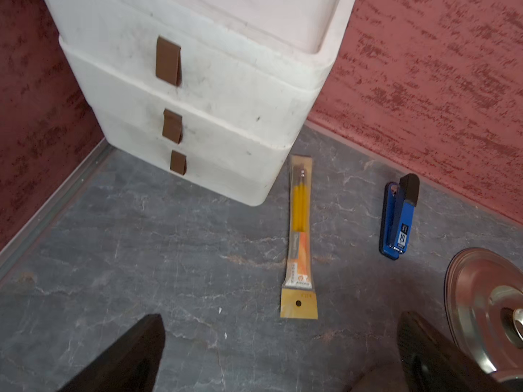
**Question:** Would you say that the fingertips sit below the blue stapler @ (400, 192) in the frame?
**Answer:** Yes.

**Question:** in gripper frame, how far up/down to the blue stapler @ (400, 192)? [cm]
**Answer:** It's 13.0 centimetres down.

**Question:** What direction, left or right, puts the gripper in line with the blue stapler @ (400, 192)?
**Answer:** Looks like right.

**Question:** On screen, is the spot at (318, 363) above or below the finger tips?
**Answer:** In the shot, the spot at (318, 363) is below the finger tips.

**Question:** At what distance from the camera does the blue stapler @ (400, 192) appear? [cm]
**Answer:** I'd estimate 45.7 centimetres.

